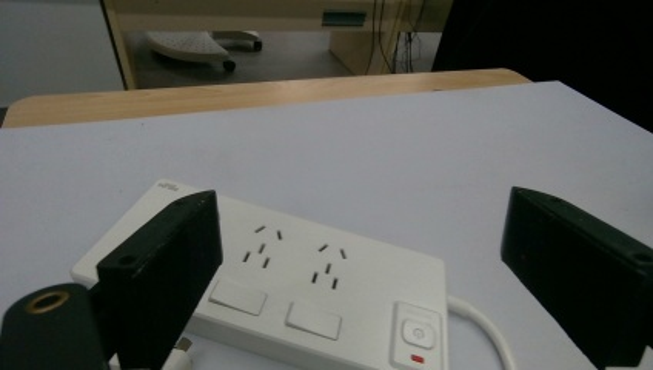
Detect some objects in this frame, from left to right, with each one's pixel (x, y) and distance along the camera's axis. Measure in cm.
1. white office chair: [191, 47], 161.8 cm
2. white power strip: [293, 290], 19.5 cm

